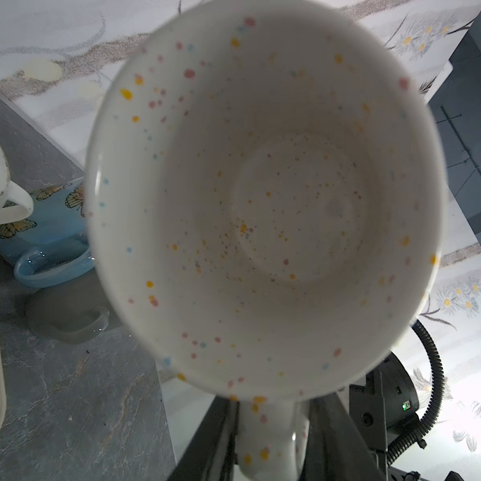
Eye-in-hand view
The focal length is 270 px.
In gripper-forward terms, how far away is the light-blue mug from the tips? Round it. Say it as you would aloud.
Twenty centimetres
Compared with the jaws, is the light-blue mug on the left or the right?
Left
